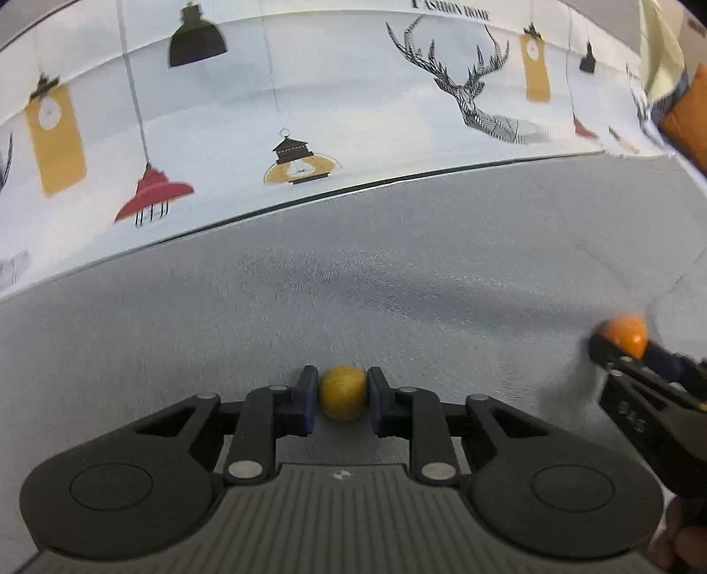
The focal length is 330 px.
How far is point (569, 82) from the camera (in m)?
0.362
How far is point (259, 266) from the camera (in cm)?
20.5
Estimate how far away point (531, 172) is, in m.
0.282
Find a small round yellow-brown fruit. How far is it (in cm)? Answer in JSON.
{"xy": [342, 385], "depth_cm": 13.1}
